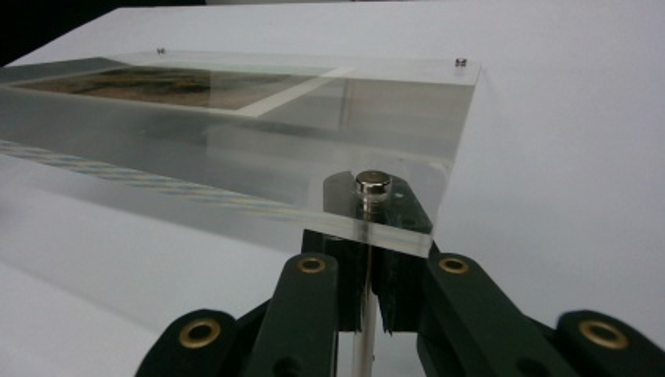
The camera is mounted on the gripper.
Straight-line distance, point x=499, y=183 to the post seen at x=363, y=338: 13 centimetres.
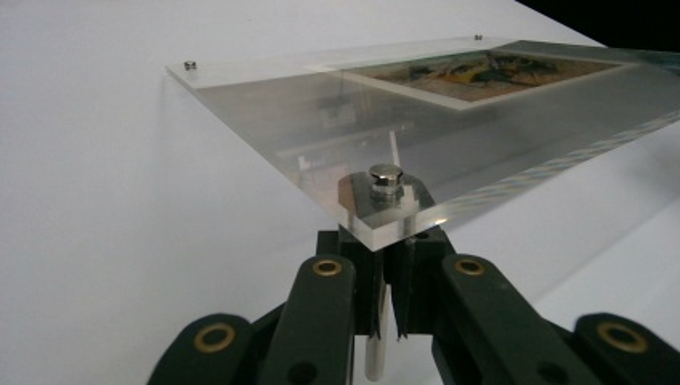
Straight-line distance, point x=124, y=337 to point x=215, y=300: 3 centimetres.
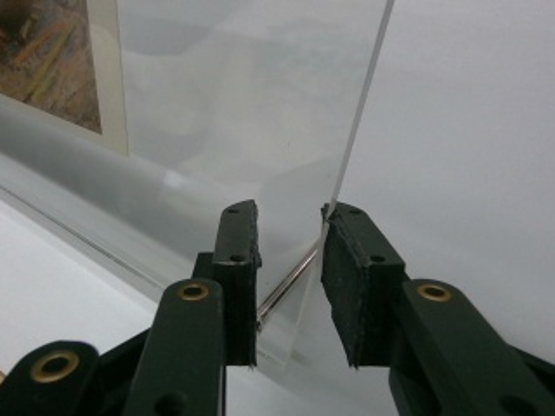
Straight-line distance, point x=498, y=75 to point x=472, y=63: 2 centimetres.
